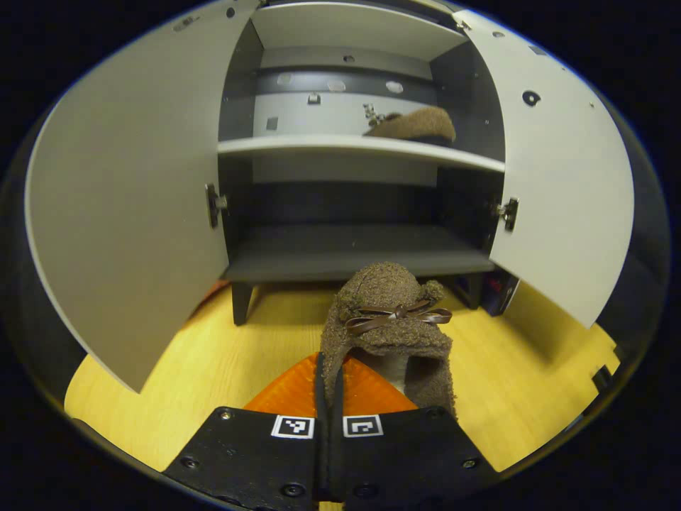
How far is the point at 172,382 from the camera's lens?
7.98 inches

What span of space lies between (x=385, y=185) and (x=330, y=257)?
0.330 meters

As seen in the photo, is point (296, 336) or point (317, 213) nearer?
point (296, 336)

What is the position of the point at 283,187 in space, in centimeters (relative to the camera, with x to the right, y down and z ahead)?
(-14.0, -19.1, 52.5)

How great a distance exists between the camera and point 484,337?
322 millimetres

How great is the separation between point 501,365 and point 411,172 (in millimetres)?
551

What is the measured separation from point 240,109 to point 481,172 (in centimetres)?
51.5

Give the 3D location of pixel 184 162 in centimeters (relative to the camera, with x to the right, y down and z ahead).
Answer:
(-15.5, -10.8, 17.0)

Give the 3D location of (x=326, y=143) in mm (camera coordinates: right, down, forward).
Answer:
(-16, -163, 257)

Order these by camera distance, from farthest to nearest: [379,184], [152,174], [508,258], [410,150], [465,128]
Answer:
1. [379,184]
2. [465,128]
3. [508,258]
4. [410,150]
5. [152,174]

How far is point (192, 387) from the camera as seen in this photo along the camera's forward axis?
20.8cm

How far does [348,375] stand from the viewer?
0.369 feet

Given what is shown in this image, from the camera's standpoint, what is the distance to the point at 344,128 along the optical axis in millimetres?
503

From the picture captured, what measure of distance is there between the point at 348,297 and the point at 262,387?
20.4 cm

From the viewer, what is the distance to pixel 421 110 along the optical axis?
0.275 meters

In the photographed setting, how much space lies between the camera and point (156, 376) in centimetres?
20.2

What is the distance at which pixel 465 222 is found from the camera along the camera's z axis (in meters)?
0.448

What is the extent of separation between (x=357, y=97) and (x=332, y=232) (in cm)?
42.5

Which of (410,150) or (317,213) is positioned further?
(317,213)

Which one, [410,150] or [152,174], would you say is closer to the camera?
[152,174]

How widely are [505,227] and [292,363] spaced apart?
1.394ft

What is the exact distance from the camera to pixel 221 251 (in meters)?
0.281

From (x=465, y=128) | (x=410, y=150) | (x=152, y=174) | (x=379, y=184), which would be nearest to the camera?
(x=152, y=174)
